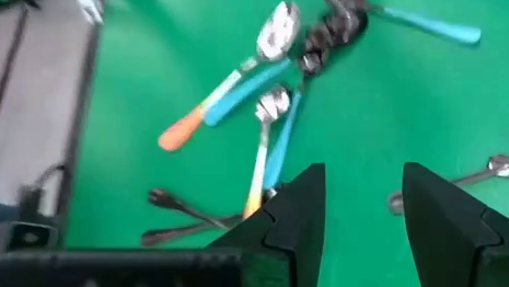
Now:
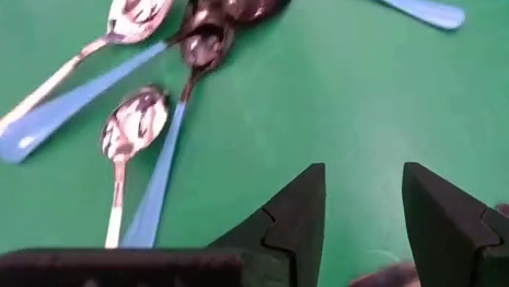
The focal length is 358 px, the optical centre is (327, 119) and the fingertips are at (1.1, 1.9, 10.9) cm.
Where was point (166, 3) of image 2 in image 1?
[292, 36]
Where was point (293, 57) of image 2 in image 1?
[366, 65]
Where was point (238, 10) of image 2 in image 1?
[332, 38]
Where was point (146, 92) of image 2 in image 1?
[276, 88]
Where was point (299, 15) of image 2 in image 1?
[370, 39]
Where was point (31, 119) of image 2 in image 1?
[221, 102]
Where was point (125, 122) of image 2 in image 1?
[266, 104]
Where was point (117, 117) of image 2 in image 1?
[261, 102]
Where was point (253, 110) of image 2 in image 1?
[339, 97]
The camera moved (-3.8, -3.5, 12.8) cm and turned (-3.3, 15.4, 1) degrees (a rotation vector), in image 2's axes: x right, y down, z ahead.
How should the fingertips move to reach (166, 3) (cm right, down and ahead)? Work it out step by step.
Same point in image 1: (292, 36)
Lens distortion: small
Without the rotation = (292, 36) rotated by (3.3, -15.4, -1) degrees = (186, 9)
Parallax in x = 186 - 166 = 20 px
Pixels from centre = 186 - 327 = -141 px
Depth = (focal length * move right - pixels from centre * move ahead) / parallax = (358 * (-3.8) - (-141) * 12.8) / 20 = (-1360.4 - (-1804.8)) / 20 = 444.4 / 20 = 22.2 cm
Right of the camera = (x - centre x) * depth / focal length = (166 - 327) * 22.2 / 358 = -10.0 cm
Down from the camera = (y - centre y) * depth / focal length = (3 - 119) * 22.2 / 358 = -7.2 cm
Offset = (right, down, depth) - fingertips = (-10.0, -7.2, 22.2) - (1.1, 1.9, 10.9) = (-11.1, -9.1, 11.3) cm
Between the fingers? no
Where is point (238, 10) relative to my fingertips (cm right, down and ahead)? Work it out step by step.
Same point in image 1: (332, 38)
Lens distortion: small
Without the rotation = (332, 38) rotated by (3.3, -15.4, -1) degrees = (231, 14)
Parallax in x = 231 - 238 = -7 px, too small to triangulate
Estimated depth ≈ 21.9 cm
Right of the camera = (x - centre x) * depth / focal length = (238 - 327) * 21.9 / 358 = -5.4 cm
Down from the camera = (y - centre y) * depth / focal length = (10 - 119) * 21.9 / 358 = -6.7 cm
Offset = (right, down, depth) - fingertips = (-5.4, -6.7, 21.9) - (1.1, 1.9, 10.9) = (-6.5, -8.6, 11.0) cm
Between the fingers? no
